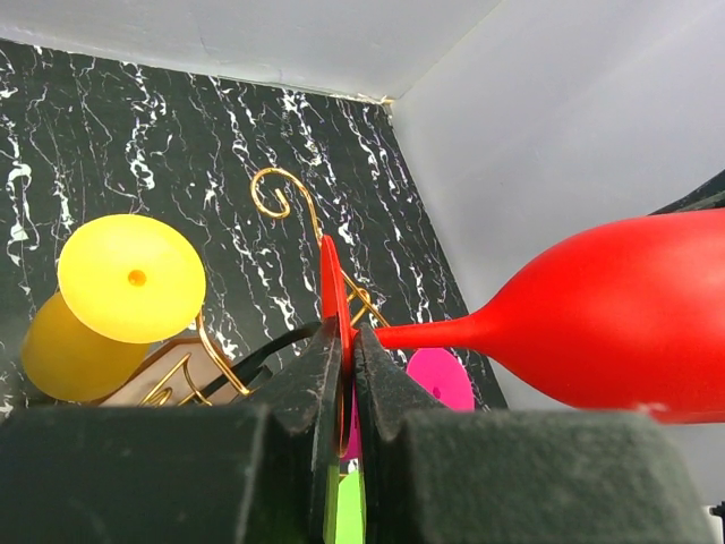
Tell me the distance between the camera and the spot at <126, 19>.
(A) 114.2 cm
(B) 57.7 cm
(C) 226.0 cm
-> B
Which of the spot at <574, 124> and the spot at <699, 93> is at the greater distance from the camera?
(A) the spot at <699, 93>
(B) the spot at <574, 124>
-> B
How much distance separates the camera from the spot at <245, 360>?
(A) 78.8 cm
(B) 25.3 cm
(C) 44.6 cm
(D) 139.2 cm
-> C
Would you say the spot at <656, 333> sits under 10 cm away from the camera?
(A) No
(B) Yes
-> A
